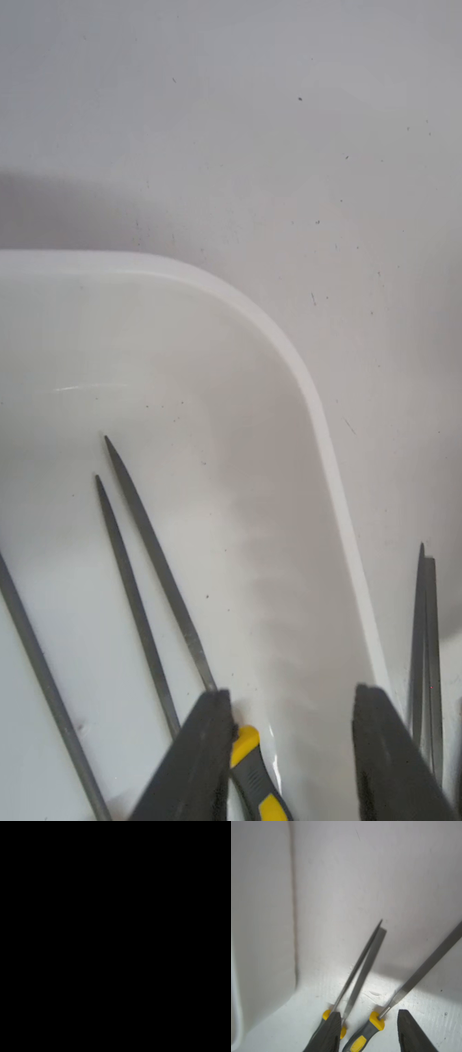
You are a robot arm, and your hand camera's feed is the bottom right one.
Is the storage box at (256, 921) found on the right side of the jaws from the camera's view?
Nope.
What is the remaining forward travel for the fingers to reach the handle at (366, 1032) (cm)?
Around 1.5 cm.
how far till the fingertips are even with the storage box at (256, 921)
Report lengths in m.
Around 0.036 m.
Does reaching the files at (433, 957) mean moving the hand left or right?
Right.
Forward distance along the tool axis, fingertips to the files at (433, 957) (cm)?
Around 2.6 cm.
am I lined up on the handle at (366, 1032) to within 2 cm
Nope.
